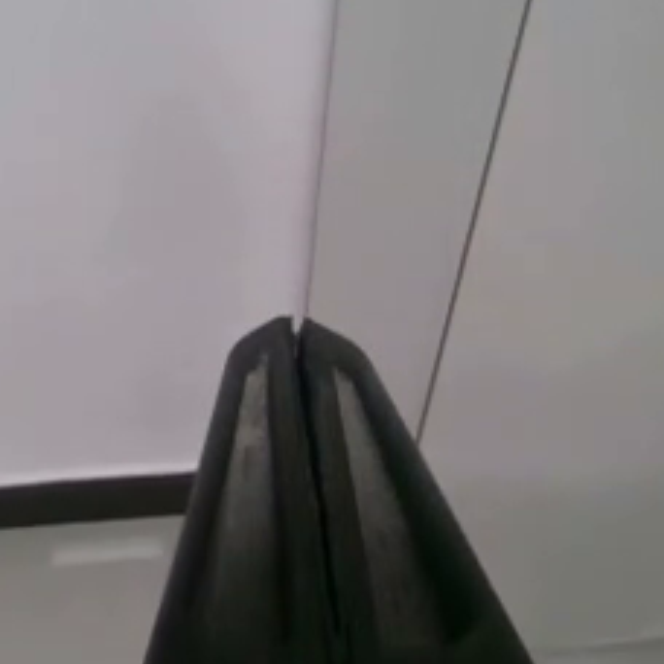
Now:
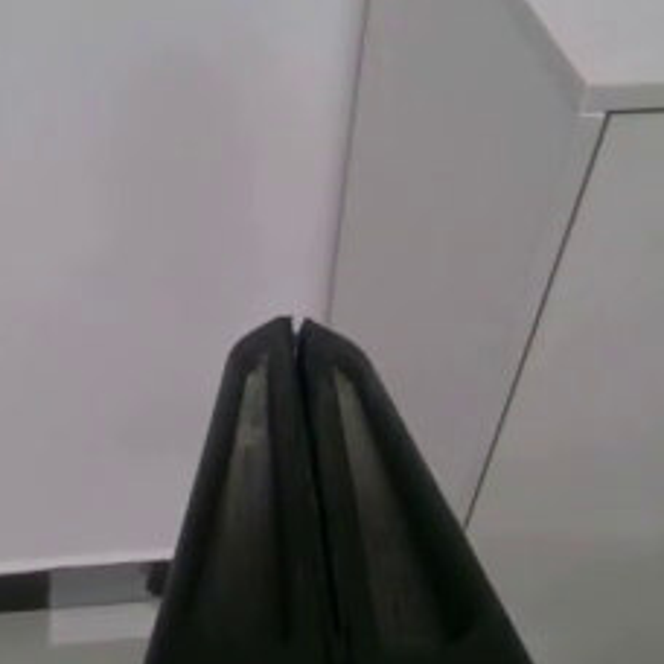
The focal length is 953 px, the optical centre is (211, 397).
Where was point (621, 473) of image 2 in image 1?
[586, 300]
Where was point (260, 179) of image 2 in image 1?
[249, 69]
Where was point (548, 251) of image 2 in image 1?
[507, 44]
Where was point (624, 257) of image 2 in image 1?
[577, 53]
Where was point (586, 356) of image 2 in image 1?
[547, 163]
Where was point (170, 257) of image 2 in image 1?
[164, 150]
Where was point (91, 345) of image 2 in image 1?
[89, 241]
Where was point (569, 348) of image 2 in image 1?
[530, 152]
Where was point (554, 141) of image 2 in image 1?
out of view
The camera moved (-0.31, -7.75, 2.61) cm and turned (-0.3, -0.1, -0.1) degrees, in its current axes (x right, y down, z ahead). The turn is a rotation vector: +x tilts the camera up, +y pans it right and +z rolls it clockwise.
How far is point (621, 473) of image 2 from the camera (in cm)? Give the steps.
Match in image 1: (586, 300)
Lens distortion: small
With the camera's turn undone = (586, 300) rotated by (0.3, 0.1, 0.1) degrees = (588, 296)
Parallax in y = 296 − 473 = -177 px
Pixels from centre = 296 − 397 = -101 px
Depth = (focal length × move down − pixels from centre × move ahead) ÷ parallax = (953 × (-7.75) − (-101) × 2.61) ÷ (-177) = (-7385.75 − (-263.61)) ÷ (-177) = -7122.14 ÷ (-177) = 40.2 cm
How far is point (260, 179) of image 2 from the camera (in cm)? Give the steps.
Match in image 1: (249, 69)
Lens distortion: small
With the camera's turn undone = (249, 69) rotated by (0.3, 0.1, 0.1) degrees = (251, 63)
Parallax in y = 63 − 179 = -116 px
Pixels from centre = 63 − 397 = -334 px
Depth = (focal length × move down − pixels from centre × move ahead) ÷ parallax = (953 × (-7.75) − (-334) × 2.61) ÷ (-116) = (-7385.75 − (-871.74)) ÷ (-116) = -6514.01 ÷ (-116) = 56.2 cm
